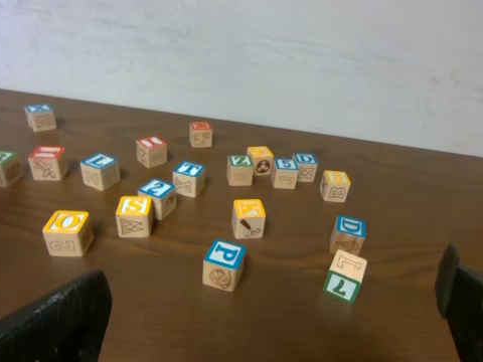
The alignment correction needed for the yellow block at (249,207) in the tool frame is 0.03 m left and 0.10 m down.
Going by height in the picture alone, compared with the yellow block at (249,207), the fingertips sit lower.
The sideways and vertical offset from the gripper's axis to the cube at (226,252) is 0.04 m left and 0.11 m down.
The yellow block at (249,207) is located 0.25 m from the end effector's fingertips.
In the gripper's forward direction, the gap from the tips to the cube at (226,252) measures 0.16 m.
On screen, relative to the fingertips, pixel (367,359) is lower.
